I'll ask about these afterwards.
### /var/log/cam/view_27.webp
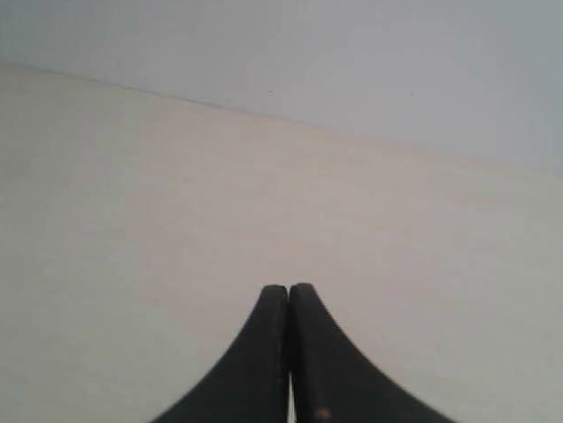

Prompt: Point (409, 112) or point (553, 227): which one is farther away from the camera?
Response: Point (409, 112)

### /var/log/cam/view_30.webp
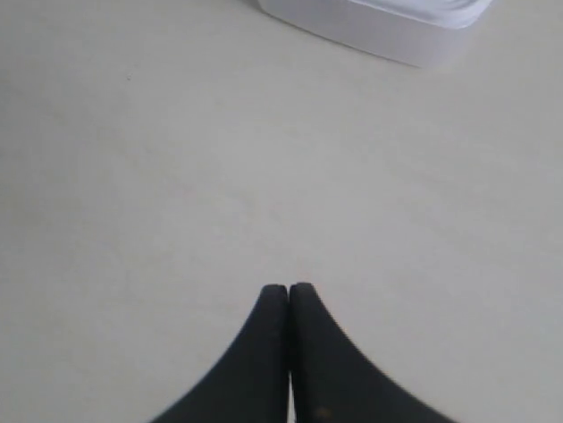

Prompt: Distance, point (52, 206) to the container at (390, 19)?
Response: Around 28.7 cm

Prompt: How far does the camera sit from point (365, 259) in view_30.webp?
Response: Around 29.3 cm

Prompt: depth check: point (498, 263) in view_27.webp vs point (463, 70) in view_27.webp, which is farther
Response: Point (463, 70) in view_27.webp

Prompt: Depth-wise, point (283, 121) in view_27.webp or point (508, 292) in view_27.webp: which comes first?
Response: Point (508, 292) in view_27.webp

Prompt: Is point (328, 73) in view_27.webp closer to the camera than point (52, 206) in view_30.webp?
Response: No

